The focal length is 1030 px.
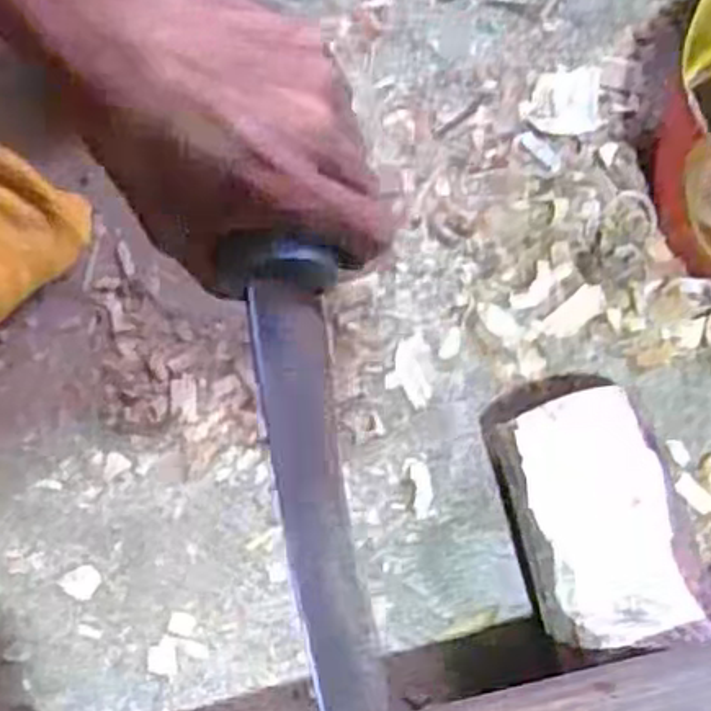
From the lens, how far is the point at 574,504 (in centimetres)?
41.2

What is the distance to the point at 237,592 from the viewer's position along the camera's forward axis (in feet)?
1.535

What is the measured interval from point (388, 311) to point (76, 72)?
0.209 meters

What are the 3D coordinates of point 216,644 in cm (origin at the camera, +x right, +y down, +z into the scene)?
(-6.1, 12.9, 46.2)

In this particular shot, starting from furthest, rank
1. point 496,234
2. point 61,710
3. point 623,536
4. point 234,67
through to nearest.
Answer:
point 496,234
point 61,710
point 623,536
point 234,67

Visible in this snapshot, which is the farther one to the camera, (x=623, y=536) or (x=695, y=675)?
(x=623, y=536)

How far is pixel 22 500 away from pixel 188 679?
0.372 feet

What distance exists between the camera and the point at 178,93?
32.9cm

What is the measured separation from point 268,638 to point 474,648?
0.092 m

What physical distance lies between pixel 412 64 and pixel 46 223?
199 millimetres

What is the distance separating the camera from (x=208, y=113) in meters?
0.330

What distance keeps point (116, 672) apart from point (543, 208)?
29.3 centimetres

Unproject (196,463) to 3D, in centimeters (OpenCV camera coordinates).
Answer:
(-7.3, 5.1, 49.0)

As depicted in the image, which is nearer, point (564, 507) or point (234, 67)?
point (234, 67)

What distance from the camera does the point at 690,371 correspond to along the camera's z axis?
47.8cm

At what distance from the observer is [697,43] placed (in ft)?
1.561

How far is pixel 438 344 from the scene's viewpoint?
493 mm

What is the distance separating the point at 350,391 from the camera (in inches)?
19.29

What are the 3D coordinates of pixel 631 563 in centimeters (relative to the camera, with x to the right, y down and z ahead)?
(11.0, 8.3, 40.1)

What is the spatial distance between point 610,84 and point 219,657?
0.340m

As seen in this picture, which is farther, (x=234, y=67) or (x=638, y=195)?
(x=638, y=195)

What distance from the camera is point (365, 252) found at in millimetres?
359

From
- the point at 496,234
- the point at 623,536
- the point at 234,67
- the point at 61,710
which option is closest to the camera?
the point at 234,67
